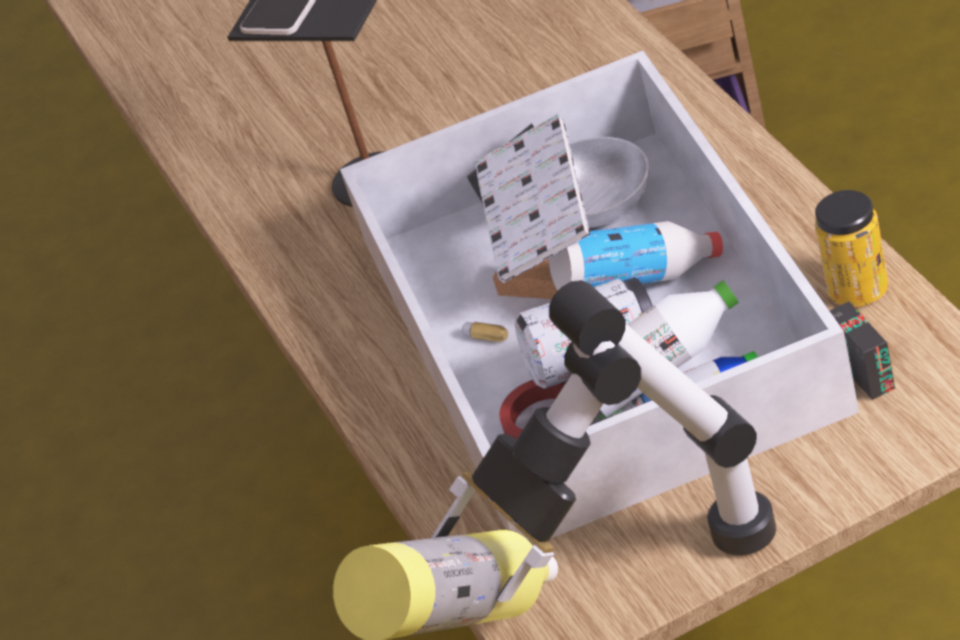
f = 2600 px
**Is the spot at pixel (687, 16) at a shallower depth than the book at (531, 198)? (yes/no)**
No

**Is the bottle at (633, 254) at a shallower depth than the spot at pixel (429, 548)? (yes/no)**
No

**Is the spot at pixel (21, 481) at a shallower depth than the box at (865, 351)? (yes/no)**
No

**Is the spot at pixel (702, 160) at a shallower depth than the spot at pixel (663, 25)? (yes/no)**
Yes

**What is the true 3D distance from the bottle at (633, 254) to the box at (865, 351)?**
1.1 feet

**If I'm looking through this camera, how far away is the spot at pixel (631, 67)?**
10.4 feet

**How far does the camera sit from the spot at pixel (557, 352)?**
9.3 feet

**how far between the spot at pixel (687, 16) and the book at (531, 198)**
3.3 feet

